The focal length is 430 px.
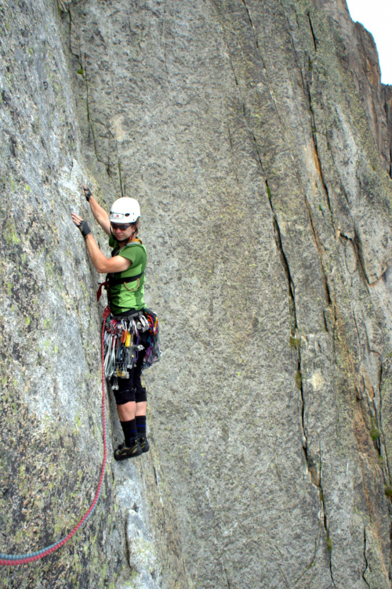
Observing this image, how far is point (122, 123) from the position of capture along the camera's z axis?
225 inches

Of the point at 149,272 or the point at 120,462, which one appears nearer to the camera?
the point at 120,462

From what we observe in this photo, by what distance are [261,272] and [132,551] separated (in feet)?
12.3

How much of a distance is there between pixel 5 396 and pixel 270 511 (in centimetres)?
450

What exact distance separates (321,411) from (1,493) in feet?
15.5

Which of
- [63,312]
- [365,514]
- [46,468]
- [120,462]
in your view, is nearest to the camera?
[46,468]

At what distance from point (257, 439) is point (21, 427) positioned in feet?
12.5

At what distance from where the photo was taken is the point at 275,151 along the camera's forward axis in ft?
20.9

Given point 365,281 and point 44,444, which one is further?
point 365,281

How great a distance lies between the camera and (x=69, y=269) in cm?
378

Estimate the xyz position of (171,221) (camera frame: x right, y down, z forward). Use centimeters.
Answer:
(-33, -98, 575)

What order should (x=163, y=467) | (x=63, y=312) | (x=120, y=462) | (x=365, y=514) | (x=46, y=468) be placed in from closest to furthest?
1. (x=46, y=468)
2. (x=63, y=312)
3. (x=120, y=462)
4. (x=163, y=467)
5. (x=365, y=514)

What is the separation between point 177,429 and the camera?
18.2 ft

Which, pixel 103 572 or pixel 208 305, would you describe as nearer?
pixel 103 572

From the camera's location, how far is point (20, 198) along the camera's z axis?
10.6 feet

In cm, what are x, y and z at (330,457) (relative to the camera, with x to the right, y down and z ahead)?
(196, 238, 626)

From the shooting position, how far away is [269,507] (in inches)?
232

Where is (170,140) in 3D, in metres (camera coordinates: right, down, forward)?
(-0.35, -2.11, 5.88)

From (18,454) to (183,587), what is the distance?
3.40 meters

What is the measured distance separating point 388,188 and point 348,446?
445 centimetres

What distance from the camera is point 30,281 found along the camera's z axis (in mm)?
3184

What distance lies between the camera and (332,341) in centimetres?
644

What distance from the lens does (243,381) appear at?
5863 mm
